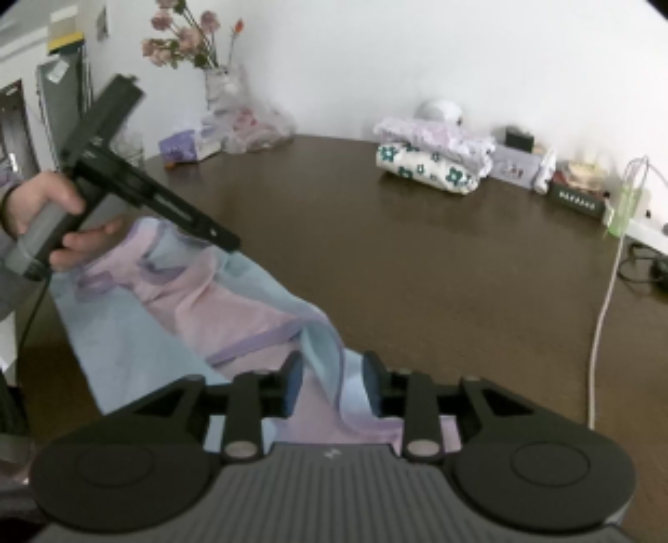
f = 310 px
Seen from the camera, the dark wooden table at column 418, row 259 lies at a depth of 31.9 cm.
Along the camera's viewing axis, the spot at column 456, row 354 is 22.3 cm out.
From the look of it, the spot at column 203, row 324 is 24.3 cm from the camera.
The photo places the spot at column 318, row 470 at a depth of 4.9 cm.
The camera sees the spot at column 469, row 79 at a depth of 49.9 cm.
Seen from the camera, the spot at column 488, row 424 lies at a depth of 6.0 cm.
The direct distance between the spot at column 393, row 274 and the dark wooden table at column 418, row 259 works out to 3.8 cm.
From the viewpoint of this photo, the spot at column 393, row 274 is 30.2 cm away.
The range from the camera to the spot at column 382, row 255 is 32.7 cm.
